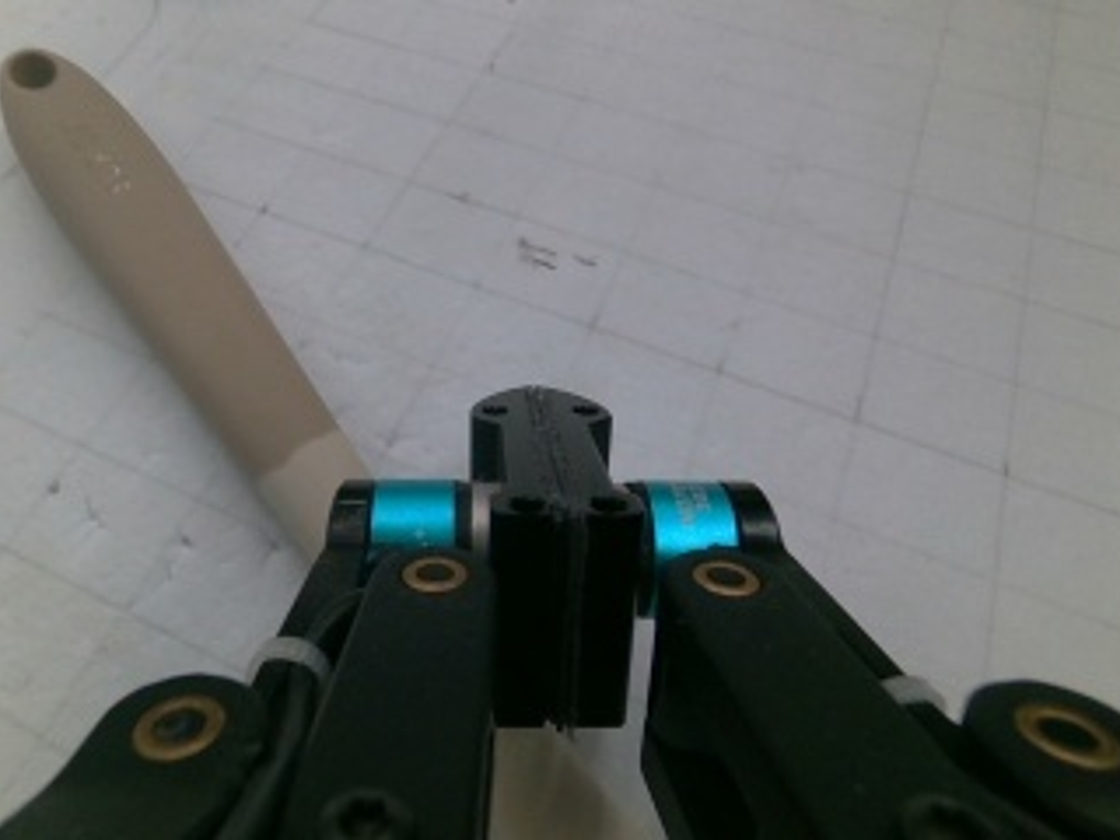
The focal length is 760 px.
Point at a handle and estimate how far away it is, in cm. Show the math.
Location: (173, 292)
Edge pixels: (138, 323), (229, 258)
Apparent size = sqrt((229 - 138)**2 + (323 - 258)**2) = 112 px
Real size ~ 2.0 cm
Distance from the camera = focal length * real size / apparent size = 760 * 2.0 / 112 = 13.6 cm
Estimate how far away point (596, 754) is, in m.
0.094
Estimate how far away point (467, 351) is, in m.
0.138
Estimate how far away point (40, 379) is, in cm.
13.6
